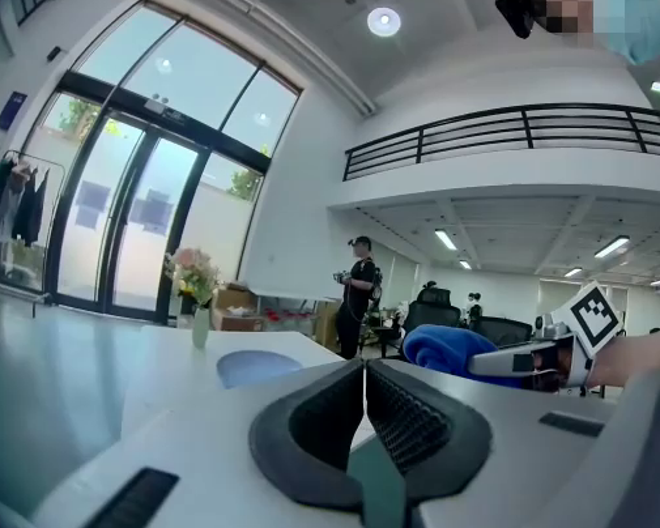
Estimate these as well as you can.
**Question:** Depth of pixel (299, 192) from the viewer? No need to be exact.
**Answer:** Looks like 122 inches.

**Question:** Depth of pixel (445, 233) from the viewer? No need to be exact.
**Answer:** Looks like 122 inches.

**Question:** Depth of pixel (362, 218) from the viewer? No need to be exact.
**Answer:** Looks like 160 inches.

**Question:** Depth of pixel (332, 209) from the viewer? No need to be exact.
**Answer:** Looks like 139 inches.

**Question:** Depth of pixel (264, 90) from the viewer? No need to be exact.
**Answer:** Looks like 107 inches.

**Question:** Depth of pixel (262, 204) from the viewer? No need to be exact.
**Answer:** Looks like 109 inches.

